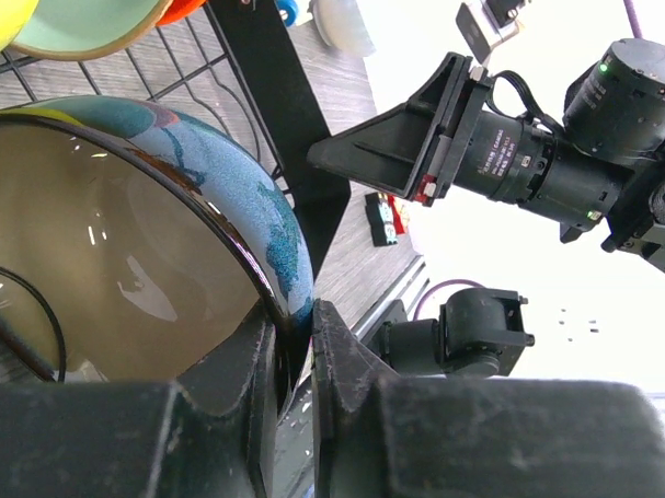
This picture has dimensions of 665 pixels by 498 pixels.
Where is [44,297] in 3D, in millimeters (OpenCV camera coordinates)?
(-106, 18, 167)

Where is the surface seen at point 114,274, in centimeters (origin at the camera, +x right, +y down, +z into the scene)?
(-8.2, 0.9, 17.1)

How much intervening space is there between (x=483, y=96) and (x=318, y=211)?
0.455 ft

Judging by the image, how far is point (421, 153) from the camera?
32.2 centimetres

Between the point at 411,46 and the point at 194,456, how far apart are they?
796mm

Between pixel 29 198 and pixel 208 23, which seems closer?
pixel 29 198

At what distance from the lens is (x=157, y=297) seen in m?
0.175

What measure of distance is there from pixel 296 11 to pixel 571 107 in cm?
28.6

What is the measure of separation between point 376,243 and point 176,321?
0.457 m

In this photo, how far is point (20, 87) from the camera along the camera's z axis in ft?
0.608

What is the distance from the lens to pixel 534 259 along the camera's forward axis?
77.1cm

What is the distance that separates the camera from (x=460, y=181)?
1.108 ft

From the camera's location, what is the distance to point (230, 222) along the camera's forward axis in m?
0.113

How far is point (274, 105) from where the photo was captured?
348 millimetres

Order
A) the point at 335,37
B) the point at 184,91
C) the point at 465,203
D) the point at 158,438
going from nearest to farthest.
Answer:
1. the point at 158,438
2. the point at 184,91
3. the point at 335,37
4. the point at 465,203

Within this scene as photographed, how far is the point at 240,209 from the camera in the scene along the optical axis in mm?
119

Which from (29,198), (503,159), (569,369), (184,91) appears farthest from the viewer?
(569,369)

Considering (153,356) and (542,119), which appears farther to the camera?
(542,119)

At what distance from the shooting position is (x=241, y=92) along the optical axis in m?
0.345

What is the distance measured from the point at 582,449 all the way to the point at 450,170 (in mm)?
298

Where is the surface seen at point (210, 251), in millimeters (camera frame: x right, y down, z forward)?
(-43, 1, 166)

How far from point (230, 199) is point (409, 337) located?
0.431 m

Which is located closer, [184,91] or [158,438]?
[158,438]
